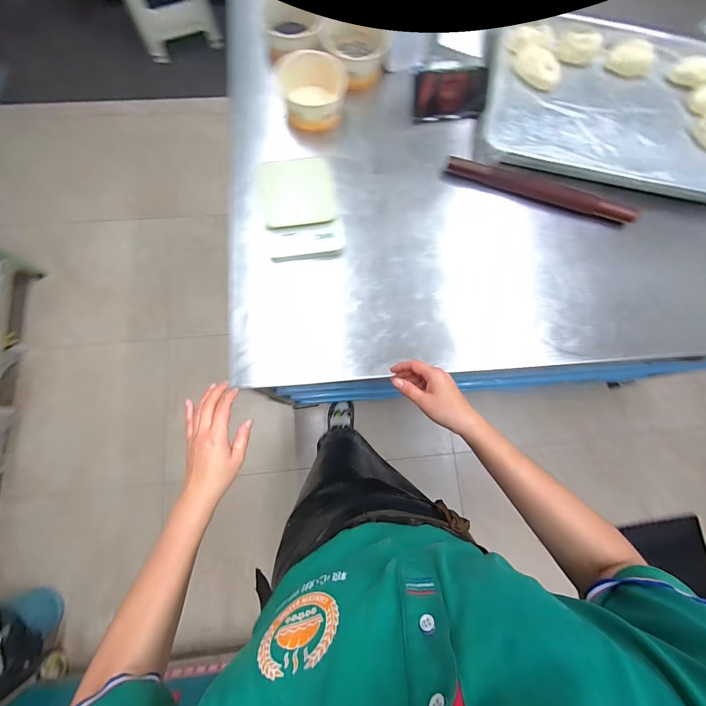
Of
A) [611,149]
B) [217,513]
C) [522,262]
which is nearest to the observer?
[522,262]

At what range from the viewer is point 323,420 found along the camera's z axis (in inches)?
54.53

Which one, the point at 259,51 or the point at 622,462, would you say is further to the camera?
the point at 622,462

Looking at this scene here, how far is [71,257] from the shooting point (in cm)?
148.4

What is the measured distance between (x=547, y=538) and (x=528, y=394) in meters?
1.20

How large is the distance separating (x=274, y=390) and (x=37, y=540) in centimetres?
139.8

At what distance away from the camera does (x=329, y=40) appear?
2.199 ft

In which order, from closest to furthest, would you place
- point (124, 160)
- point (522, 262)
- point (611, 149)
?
point (522, 262), point (611, 149), point (124, 160)

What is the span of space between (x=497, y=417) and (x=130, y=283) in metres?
1.81

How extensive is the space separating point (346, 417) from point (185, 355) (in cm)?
79.2

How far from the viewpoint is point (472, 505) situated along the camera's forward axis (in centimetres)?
132.9

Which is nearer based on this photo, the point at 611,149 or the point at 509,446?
the point at 509,446

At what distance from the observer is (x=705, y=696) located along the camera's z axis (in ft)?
0.52

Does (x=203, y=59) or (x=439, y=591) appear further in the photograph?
(x=203, y=59)

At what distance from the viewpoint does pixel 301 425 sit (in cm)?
137.8

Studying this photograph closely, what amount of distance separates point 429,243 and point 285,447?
40.82 inches

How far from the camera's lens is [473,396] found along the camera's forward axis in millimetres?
1453

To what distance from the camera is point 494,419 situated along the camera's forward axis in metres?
1.48

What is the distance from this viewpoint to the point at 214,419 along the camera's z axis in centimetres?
43.5

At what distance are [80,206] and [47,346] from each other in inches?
29.32

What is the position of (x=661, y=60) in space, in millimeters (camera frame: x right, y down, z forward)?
(751, -711, 780)

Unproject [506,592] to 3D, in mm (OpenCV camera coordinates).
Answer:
(106, 164, 220)

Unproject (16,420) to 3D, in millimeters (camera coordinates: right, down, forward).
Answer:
(-1401, 282, 1333)
